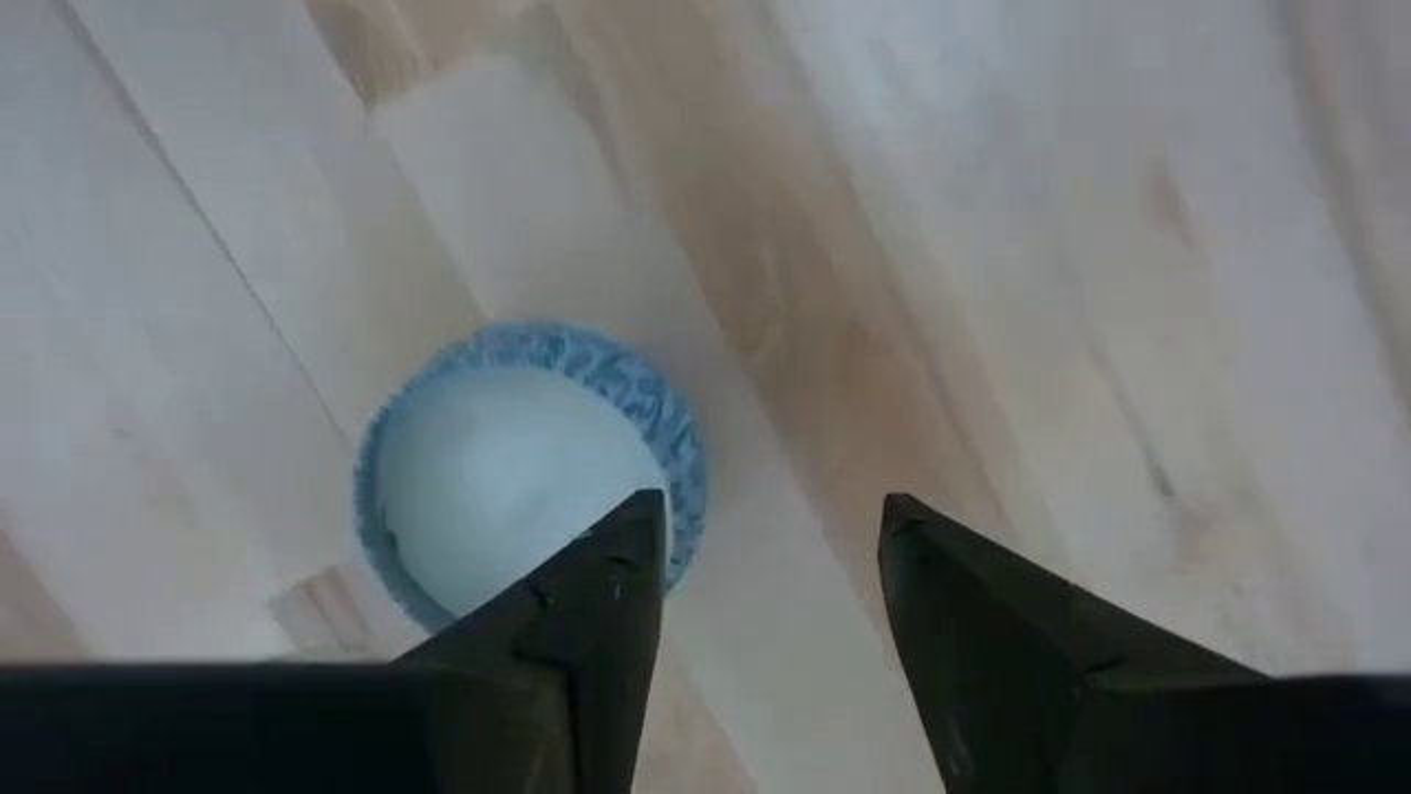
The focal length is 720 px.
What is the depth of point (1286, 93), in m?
0.131
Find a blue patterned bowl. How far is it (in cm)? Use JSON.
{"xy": [556, 349], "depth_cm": 12.2}
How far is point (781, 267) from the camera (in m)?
0.146
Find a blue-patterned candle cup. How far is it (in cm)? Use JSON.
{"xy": [536, 422], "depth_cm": 12.0}
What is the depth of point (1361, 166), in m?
0.132
